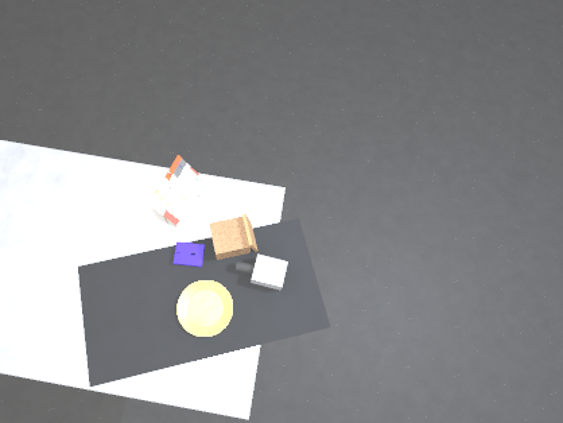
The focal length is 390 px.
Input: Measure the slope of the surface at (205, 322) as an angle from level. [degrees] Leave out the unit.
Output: 4
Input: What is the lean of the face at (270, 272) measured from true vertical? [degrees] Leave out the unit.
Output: 90
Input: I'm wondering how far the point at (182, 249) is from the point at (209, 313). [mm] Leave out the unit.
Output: 174
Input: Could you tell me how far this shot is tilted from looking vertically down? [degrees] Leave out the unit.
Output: 21
